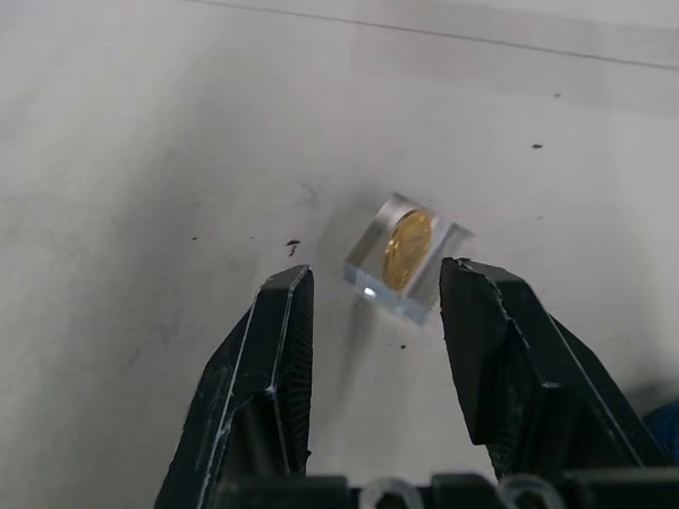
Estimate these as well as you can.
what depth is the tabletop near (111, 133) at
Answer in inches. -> ~6.4 in
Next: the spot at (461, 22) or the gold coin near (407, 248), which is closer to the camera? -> the gold coin near (407, 248)
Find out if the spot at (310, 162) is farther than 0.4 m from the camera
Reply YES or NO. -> NO
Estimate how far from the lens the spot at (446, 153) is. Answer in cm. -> ~16.2 cm
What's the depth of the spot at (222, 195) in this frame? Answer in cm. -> ~15.2 cm
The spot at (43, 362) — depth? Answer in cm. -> ~12.3 cm
